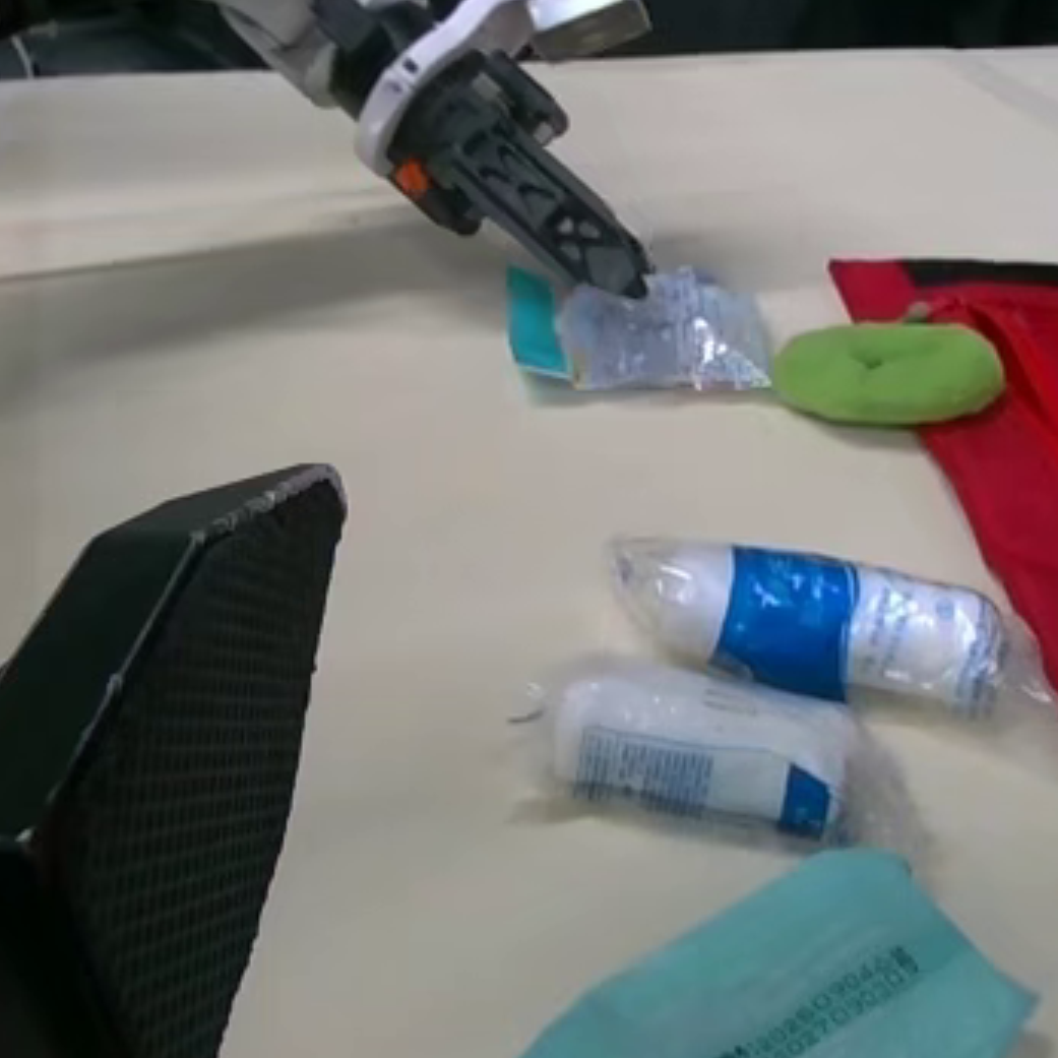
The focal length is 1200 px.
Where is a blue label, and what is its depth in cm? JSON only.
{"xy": [791, 608], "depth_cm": 28.9}
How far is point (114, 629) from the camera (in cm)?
6.8
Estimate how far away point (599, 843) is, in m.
0.266
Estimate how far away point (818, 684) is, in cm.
29.1
